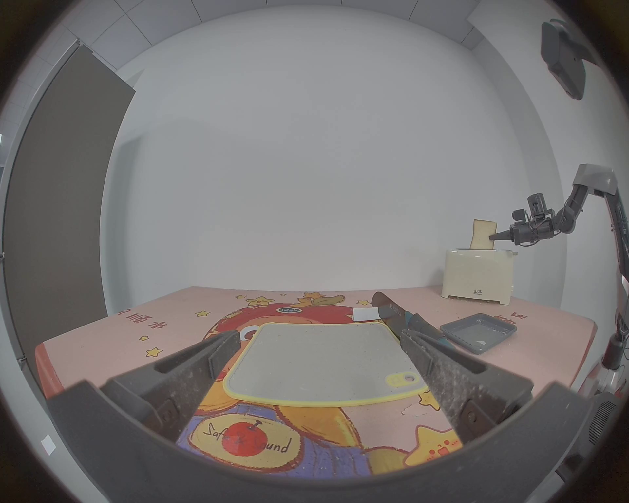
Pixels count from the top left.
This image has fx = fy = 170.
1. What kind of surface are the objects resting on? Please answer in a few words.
A table with a pink cartoon-patterned covering
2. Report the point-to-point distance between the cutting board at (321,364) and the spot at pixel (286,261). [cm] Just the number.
42.0
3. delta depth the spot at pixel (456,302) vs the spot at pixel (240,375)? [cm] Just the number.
22.4
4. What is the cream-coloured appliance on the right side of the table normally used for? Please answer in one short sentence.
It is normally used for toasting slices of bread.
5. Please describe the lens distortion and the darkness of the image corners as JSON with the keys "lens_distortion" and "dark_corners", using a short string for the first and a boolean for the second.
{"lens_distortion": "strong fisheye", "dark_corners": true}
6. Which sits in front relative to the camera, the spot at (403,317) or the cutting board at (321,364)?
cutting board
